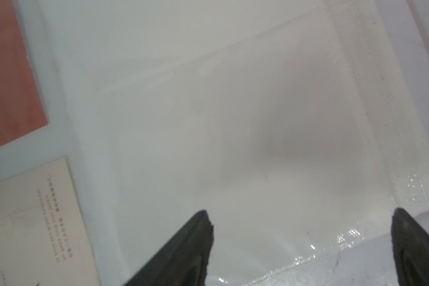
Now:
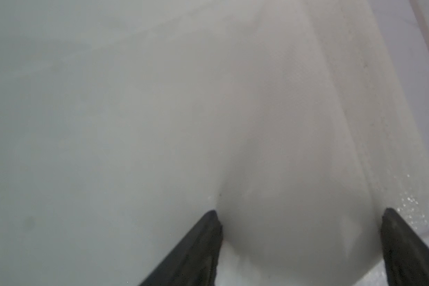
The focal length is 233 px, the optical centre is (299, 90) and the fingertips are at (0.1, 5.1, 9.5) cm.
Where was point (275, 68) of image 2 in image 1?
[313, 81]
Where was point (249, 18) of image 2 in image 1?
[294, 43]
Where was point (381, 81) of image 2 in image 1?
[394, 91]
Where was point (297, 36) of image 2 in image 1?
[330, 58]
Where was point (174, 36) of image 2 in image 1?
[237, 56]
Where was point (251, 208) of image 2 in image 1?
[290, 187]
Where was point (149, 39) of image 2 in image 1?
[218, 58]
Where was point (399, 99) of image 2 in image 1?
[408, 104]
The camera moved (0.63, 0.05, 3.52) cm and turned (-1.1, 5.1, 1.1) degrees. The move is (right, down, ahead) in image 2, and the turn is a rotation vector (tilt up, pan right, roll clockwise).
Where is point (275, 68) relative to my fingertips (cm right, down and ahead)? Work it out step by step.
Same point in image 1: (313, 81)
Lens distortion: small
Without the rotation = (313, 81) rotated by (1.1, -5.1, -1.1) degrees = (292, 76)
Parallax in x = 292 - 275 = 17 px
Pixels from centre = 292 - 299 = -7 px
Depth = (focal length * move right - pixels from centre * move ahead) / parallax = (233 * 0.63 - (-7) * 3.52) / 17 = (146.79 - (-24.64)) / 17 = 171.43 / 17 = 10.1 cm
Right of the camera = (x - centre x) * depth / focal length = (275 - 299) * 10.1 / 233 = -1.0 cm
Down from the camera = (y - centre y) * depth / focal length = (68 - 90) * 10.1 / 233 = -1.0 cm
From the fingertips = (right, down, depth) - fingertips = (-1.0, -1.0, 10.1) - (0.1, 5.1, 9.5) = (-1.1, -6.1, 0.6) cm
Between the fingers? no
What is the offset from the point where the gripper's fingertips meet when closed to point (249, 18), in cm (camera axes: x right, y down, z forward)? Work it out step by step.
Same point in image 1: (294, 43)
Lens distortion: small
Without the rotation = (294, 43) rotated by (1.1, -5.1, -1.1) degrees = (272, 38)
Parallax in x = 272 - 249 = 23 px
Pixels from centre = 272 - 299 = -27 px
Depth = (focal length * move right - pixels from centre * move ahead) / parallax = (233 * 0.63 - (-27) * 3.52) / 23 = (146.79 - (-95.04)) / 23 = 241.83 / 23 = 10.5 cm
Right of the camera ~ -2.2 cm
Down from the camera ~ -3.0 cm
From the fingertips = (right, down, depth) - fingertips = (-2.2, -3.0, 10.5) - (0.1, 5.1, 9.5) = (-2.3, -8.1, 1.0) cm
Between the fingers? no
